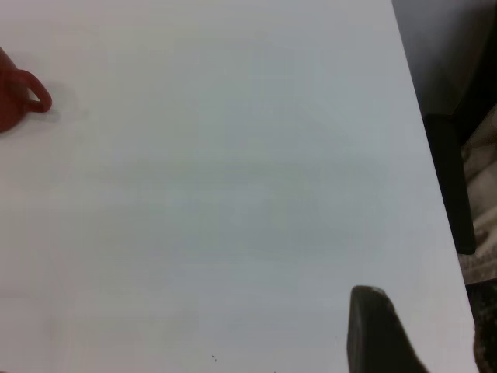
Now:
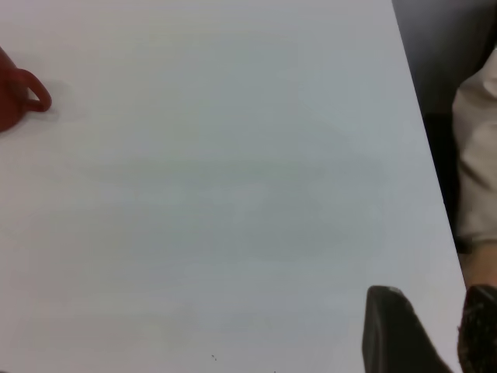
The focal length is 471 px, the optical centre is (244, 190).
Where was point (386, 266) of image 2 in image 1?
[385, 267]
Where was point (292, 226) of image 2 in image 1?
[291, 227]
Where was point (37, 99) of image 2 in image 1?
[38, 99]
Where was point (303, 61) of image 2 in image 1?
[303, 61]
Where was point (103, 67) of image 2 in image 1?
[103, 68]
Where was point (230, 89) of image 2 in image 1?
[230, 90]
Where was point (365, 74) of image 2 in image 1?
[365, 75]
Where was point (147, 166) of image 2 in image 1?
[147, 167]
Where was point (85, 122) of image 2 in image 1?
[85, 123]
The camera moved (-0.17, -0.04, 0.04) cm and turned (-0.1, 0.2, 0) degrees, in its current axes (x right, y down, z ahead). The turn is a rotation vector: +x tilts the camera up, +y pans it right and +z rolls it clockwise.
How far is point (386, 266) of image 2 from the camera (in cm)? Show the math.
In image 1: (385, 267)
Lens distortion: small
Corrected for the turn = (385, 267) rotated by (0.1, -0.2, 0) degrees = (383, 266)
Parallax in x = 383 − 386 = -3 px, too small to triangulate
Depth by eye ≈ 48.1 cm
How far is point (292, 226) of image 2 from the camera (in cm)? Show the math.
In image 1: (291, 227)
Lens distortion: small
Corrected for the turn = (291, 227) rotated by (0.1, -0.2, 0) degrees = (289, 226)
Parallax in x = 289 − 292 = -3 px, too small to triangulate
Depth by eye ≈ 50.3 cm
